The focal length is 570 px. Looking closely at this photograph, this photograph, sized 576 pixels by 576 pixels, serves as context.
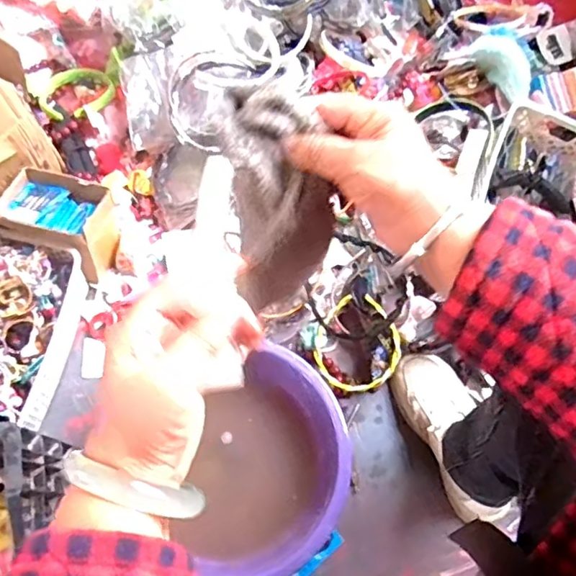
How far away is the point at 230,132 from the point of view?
340mm

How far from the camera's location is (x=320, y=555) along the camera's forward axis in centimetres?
72.8

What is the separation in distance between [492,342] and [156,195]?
0.691 m

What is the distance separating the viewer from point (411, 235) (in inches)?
12.75

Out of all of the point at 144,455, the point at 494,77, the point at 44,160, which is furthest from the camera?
the point at 494,77

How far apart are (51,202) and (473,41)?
0.714 meters

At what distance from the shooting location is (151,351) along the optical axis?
291 millimetres

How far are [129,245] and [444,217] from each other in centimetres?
62.5

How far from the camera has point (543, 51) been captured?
0.985m

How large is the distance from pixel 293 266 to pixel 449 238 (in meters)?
0.127

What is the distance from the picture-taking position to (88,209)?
80.6cm

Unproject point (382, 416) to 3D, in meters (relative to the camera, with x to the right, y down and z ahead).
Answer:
(0.134, 0.182, 0.799)

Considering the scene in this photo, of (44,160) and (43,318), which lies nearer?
(43,318)

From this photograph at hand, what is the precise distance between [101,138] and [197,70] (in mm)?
201

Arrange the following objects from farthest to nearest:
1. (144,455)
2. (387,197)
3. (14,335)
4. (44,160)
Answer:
(44,160)
(14,335)
(387,197)
(144,455)

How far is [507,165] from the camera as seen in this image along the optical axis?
2.892ft

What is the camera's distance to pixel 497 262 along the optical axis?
0.978ft

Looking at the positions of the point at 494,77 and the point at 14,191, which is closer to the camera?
the point at 14,191

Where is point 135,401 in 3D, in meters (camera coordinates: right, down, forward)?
(-0.072, 0.054, 0.267)

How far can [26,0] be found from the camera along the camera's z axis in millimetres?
952

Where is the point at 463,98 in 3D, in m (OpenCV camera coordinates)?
(0.289, -0.313, 0.933)

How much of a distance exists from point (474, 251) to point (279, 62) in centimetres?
68.6

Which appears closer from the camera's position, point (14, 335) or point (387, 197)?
point (387, 197)
